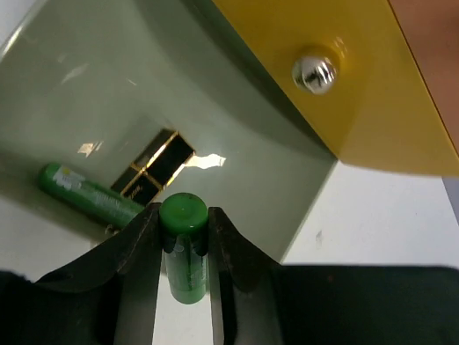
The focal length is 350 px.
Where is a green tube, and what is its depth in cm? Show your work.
Pixel: (183, 213)
Opposite edges: (164, 248), (205, 248)
Size in pixels = 205 - 164 = 41 px
True size ≈ 1.6 cm
Depth = focal length × true size / size in pixels = 350 × 1.6 / 41 = 13.7 cm
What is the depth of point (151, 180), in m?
0.237
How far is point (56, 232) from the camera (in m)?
0.239
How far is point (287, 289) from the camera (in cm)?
3.5
